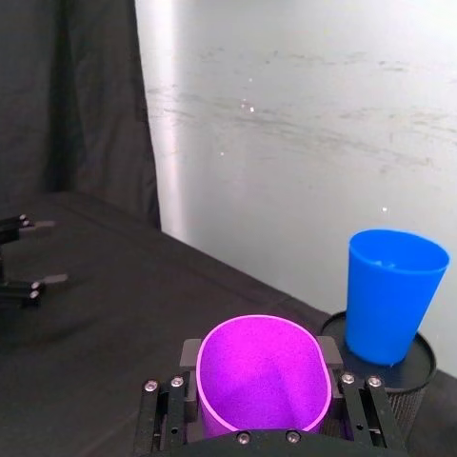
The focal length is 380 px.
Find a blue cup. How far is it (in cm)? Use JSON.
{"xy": [383, 328], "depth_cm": 24.7}
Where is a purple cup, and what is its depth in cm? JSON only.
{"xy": [263, 378], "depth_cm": 16.7}
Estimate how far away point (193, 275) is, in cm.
53.5
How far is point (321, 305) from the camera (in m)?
0.850
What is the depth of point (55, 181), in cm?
83.0
